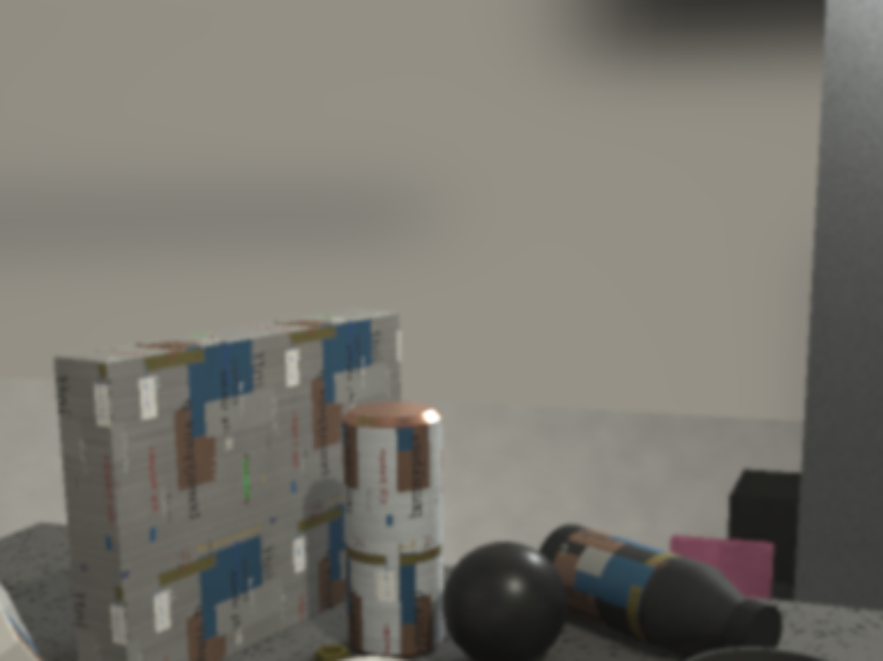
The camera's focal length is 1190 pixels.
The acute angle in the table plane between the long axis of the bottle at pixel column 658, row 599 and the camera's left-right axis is 52°.
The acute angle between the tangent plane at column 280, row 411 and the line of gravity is 0°.
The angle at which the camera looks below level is 7°.
